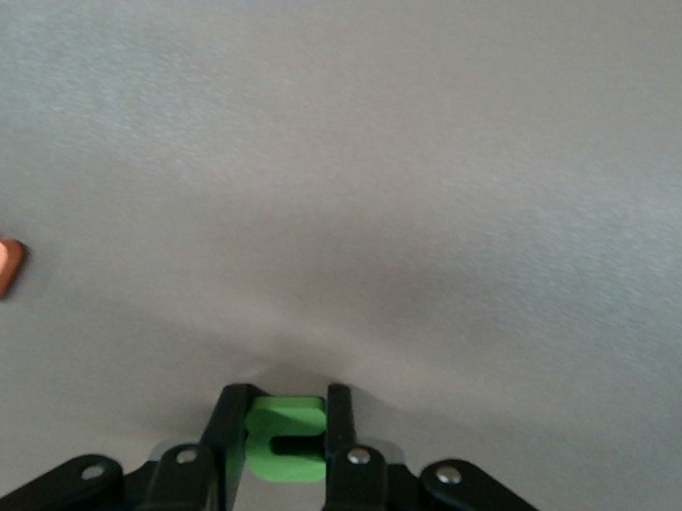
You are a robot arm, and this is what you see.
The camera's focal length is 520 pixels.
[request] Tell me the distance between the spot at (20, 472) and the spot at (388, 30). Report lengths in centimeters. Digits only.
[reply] 17.3
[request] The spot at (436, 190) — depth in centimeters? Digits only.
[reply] 15.2
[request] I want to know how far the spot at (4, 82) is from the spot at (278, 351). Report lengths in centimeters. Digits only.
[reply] 11.0
